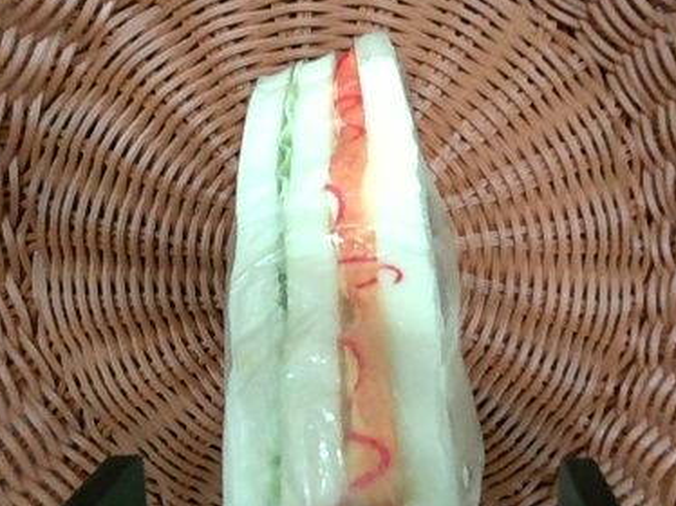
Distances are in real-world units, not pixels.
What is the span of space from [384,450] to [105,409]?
0.15 metres

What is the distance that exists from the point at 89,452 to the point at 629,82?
0.23m

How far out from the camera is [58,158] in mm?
250

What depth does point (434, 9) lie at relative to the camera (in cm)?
23.1

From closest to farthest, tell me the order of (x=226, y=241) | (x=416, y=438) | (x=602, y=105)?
(x=416, y=438) < (x=602, y=105) < (x=226, y=241)

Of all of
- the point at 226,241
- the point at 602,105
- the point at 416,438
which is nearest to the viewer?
the point at 416,438

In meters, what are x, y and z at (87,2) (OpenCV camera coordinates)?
(-0.080, -0.081, 0.234)

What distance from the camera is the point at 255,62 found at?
0.24m

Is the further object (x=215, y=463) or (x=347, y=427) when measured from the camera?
(x=215, y=463)

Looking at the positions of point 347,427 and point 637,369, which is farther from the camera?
point 637,369

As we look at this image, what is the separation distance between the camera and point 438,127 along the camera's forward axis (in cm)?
23.5

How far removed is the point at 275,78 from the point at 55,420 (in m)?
0.14

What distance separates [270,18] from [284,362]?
13.6 centimetres

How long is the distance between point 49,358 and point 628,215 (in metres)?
0.21

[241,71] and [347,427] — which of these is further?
[241,71]

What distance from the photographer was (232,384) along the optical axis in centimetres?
15.6

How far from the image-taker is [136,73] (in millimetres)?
244

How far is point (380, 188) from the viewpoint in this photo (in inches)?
6.45

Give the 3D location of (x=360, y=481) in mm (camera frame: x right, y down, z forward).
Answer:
(5, 44, 137)

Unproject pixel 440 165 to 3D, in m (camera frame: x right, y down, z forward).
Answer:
(0.035, -0.030, 0.237)

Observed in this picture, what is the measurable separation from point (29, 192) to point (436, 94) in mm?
144

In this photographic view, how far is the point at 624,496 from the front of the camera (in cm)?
22.3

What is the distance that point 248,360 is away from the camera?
0.16 metres
